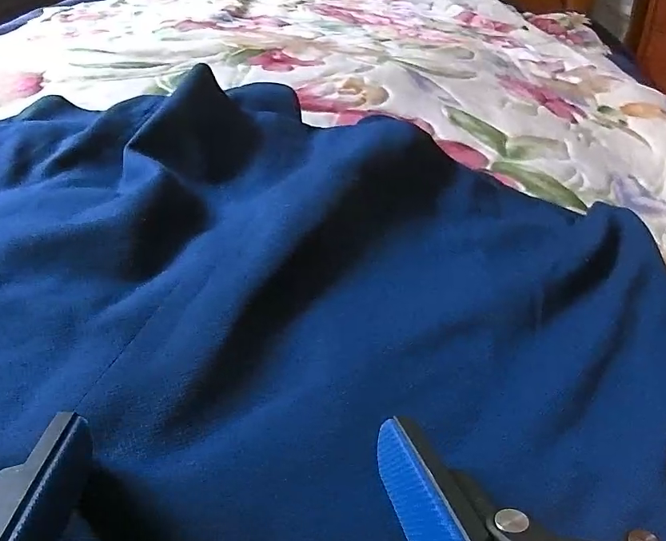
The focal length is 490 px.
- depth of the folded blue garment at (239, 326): 17.4 cm
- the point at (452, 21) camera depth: 102.9 cm
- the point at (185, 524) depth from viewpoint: 11.7 cm
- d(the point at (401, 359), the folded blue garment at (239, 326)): 6.3 cm
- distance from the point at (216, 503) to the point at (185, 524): 1.1 cm
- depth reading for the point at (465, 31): 93.8 cm
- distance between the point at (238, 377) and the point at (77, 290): 7.3 cm
